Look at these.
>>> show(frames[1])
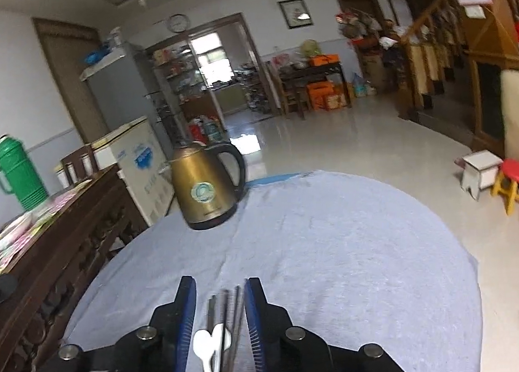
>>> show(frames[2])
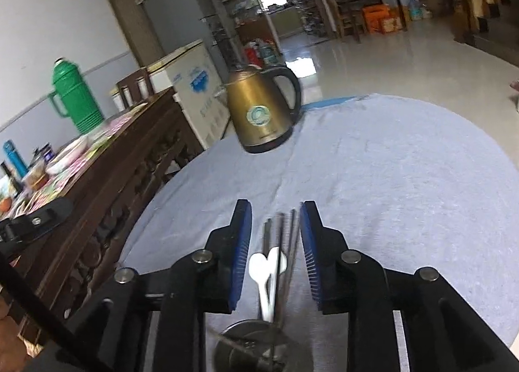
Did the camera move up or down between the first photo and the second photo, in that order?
Down.
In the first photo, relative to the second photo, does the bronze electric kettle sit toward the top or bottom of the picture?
Bottom.
